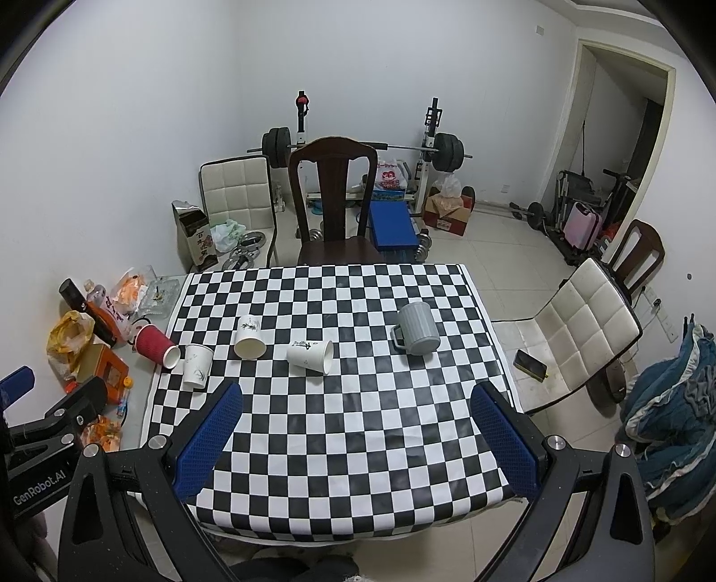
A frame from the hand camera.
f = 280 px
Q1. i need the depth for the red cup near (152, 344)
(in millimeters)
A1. 500mm

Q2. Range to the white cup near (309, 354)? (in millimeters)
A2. 526mm

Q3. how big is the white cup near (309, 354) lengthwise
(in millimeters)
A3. 97mm

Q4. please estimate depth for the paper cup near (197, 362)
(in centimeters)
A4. 49.7cm

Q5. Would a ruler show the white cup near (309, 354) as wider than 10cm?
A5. no

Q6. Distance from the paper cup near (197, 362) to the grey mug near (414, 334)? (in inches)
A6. 18.1in

